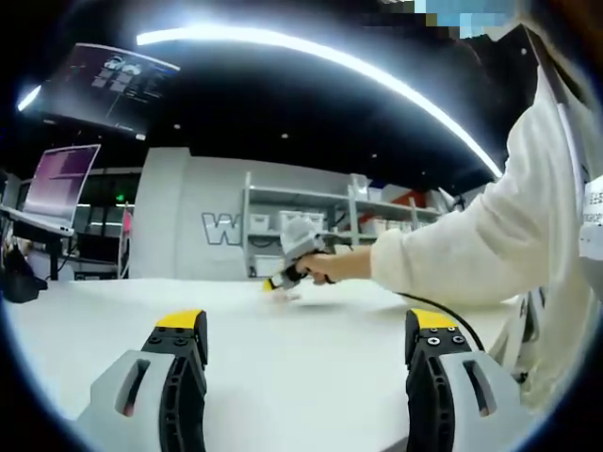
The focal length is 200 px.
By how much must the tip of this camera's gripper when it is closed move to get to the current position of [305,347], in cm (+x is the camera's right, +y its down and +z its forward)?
(0.3, 7.9, 6.0)

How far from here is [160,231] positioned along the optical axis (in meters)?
2.221

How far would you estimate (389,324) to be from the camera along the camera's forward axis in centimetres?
23.9

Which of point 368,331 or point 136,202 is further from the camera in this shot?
point 136,202

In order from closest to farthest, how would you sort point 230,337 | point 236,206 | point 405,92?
point 230,337
point 405,92
point 236,206

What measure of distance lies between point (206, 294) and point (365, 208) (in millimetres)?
3131

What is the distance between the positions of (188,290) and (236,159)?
9.941 feet

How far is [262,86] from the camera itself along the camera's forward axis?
6.055ft

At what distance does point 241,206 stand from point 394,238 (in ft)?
9.695

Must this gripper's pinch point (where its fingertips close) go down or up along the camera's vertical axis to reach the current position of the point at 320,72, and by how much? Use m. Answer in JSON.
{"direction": "up", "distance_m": 1.757}

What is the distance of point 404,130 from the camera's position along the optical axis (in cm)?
260.8

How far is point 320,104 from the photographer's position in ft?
7.212

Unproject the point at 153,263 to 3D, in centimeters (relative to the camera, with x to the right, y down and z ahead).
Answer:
(-204.7, 49.2, 207.6)

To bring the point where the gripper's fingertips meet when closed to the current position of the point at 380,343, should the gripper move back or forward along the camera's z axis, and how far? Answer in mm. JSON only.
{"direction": "forward", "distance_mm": 54}

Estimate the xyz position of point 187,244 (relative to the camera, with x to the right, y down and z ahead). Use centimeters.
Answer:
(-169.4, 25.3, 249.6)

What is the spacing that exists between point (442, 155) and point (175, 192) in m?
4.769

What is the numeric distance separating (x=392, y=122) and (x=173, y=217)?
135.62 inches

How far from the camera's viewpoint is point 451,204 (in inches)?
68.10

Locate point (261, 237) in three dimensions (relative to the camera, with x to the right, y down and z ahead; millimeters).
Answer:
(-645, 163, 2903)

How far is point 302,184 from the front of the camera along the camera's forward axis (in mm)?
3539

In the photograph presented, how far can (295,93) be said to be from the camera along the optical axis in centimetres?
200.7

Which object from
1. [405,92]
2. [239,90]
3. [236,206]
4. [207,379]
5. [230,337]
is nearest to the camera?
[207,379]

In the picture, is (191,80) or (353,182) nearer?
(191,80)

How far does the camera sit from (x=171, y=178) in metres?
2.421

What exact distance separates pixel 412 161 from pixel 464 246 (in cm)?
394.6

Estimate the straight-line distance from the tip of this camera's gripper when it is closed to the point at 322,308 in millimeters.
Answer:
293

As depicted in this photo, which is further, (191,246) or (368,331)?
(191,246)
